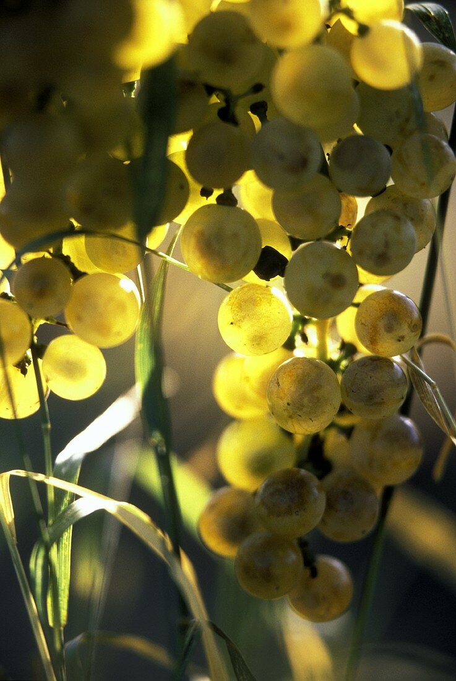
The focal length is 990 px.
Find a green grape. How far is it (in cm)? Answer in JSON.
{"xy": [315, 90], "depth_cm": 18.4}
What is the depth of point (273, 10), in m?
0.182
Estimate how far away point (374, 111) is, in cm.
21.1
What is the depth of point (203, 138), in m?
0.200
